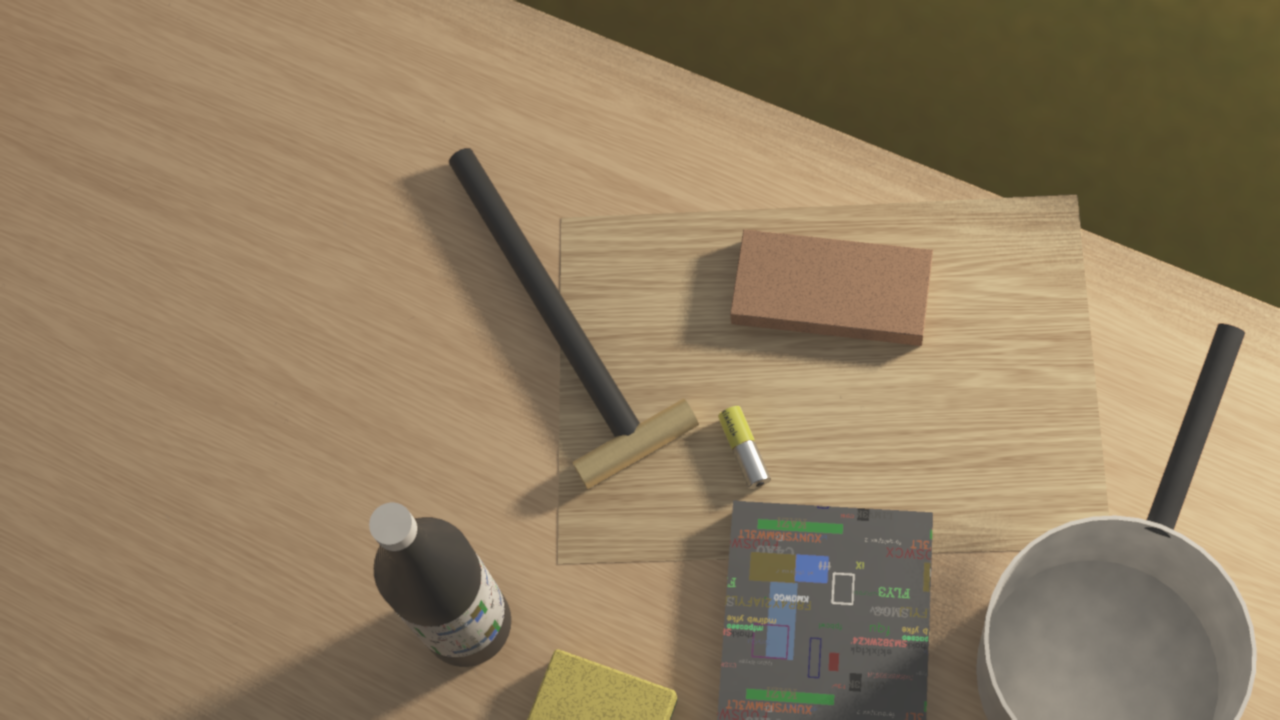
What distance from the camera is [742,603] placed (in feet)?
5.023

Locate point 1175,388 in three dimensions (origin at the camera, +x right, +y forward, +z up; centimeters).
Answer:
(45.5, 158.9, -2.4)

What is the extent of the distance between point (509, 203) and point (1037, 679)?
62.7 cm

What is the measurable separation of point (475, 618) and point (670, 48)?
1035mm

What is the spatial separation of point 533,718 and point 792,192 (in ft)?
1.721

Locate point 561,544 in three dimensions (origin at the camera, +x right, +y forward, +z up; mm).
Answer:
(-67, 1587, -157)

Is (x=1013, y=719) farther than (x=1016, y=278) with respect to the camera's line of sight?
No

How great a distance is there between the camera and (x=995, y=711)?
1.443 metres

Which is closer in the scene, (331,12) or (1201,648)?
(1201,648)

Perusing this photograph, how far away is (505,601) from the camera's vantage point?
155.1 centimetres

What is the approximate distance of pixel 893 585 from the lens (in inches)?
60.05

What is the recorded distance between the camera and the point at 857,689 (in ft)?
4.914

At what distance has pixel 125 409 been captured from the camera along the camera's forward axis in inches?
65.69

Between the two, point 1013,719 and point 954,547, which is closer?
point 1013,719

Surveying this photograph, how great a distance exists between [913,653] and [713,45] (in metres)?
0.957

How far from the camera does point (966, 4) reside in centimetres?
188.7

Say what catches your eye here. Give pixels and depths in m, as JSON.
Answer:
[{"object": "hammer", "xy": [572, 339], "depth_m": 1.626}, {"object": "battery", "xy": [744, 447], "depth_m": 1.581}]

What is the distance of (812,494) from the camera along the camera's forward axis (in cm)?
158.3
